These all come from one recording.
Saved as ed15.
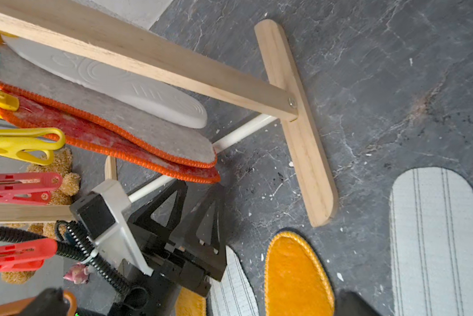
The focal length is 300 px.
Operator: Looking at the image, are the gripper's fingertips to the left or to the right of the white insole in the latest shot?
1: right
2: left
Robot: 2: left
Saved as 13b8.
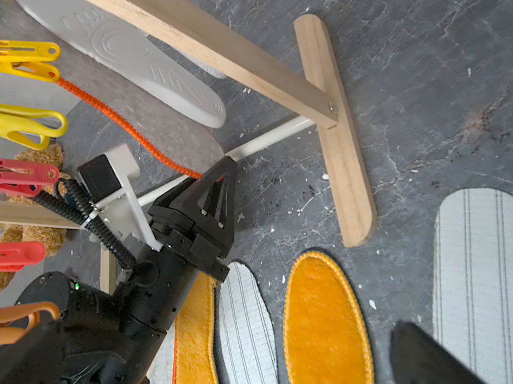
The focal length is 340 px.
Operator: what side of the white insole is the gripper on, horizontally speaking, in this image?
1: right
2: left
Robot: 1: right
